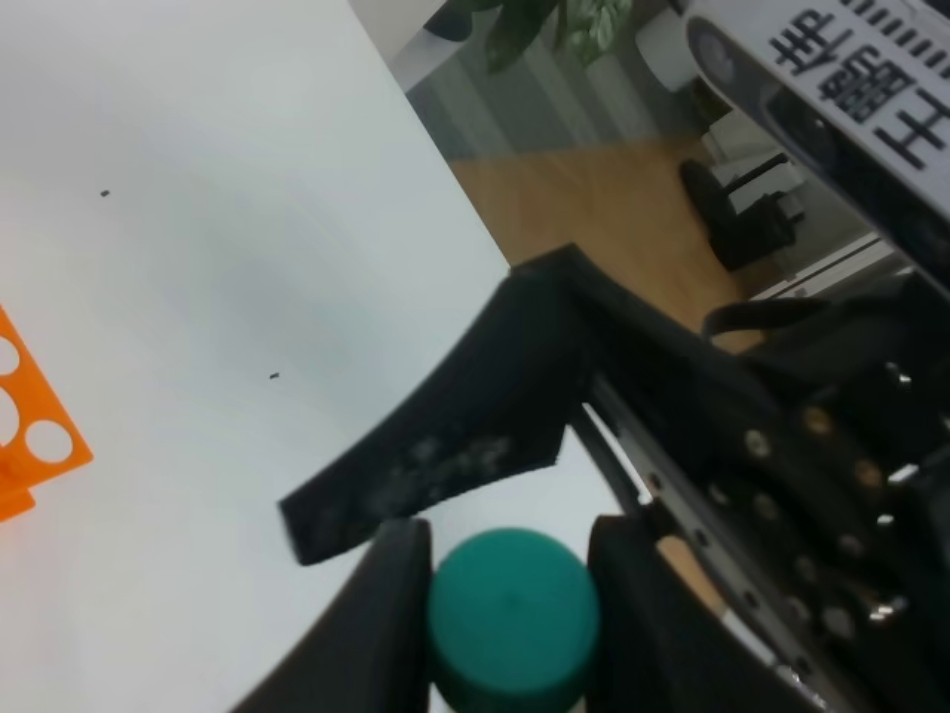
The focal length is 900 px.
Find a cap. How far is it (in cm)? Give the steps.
Position in the image: (515, 615)
Endpoints: (428, 620), (600, 620)
Apparent size = 600 - 428 = 172 px
Physical size ≈ 2.0 cm
Depth = focal length · physical size / apparent size = 900 · 2.0 / 172 = 10.5 cm
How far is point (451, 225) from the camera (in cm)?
71.5
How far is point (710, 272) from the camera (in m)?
3.875
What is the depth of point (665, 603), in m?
0.096
